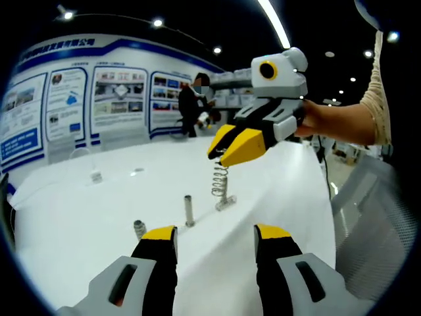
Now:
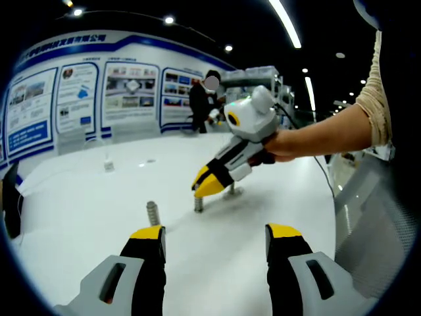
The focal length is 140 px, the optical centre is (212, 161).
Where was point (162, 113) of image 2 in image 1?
[151, 118]
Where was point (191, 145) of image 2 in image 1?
[181, 151]
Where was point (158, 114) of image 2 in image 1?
[147, 119]
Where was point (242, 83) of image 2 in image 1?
[231, 85]
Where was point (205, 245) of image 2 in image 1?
[200, 262]
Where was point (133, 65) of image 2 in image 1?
[121, 69]
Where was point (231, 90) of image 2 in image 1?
[220, 92]
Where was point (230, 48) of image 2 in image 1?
[219, 50]
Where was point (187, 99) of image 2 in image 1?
[176, 102]
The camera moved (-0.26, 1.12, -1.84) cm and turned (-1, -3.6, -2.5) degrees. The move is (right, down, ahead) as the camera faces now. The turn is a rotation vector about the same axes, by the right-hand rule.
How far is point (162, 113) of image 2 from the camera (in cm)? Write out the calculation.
Same point in image 1: (151, 118)
Lens distortion: too large to triangulate
Depth by eye: about 217.3 cm
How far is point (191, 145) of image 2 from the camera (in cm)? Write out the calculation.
Same point in image 1: (181, 151)
Lens distortion: small
With the camera's turn undone = (181, 151) rotated by (1, 3.6, 2.5) degrees = (191, 148)
Shift in y = 148 - 145 = 3 px, too small to triangulate
Depth by eye: about 81.7 cm
